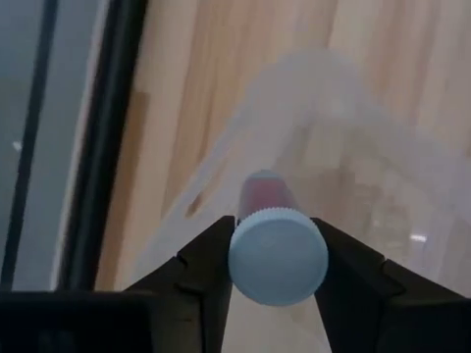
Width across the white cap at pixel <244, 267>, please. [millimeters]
Around 25 millimeters across.
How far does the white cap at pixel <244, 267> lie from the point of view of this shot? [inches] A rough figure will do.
The depth is 3 inches.
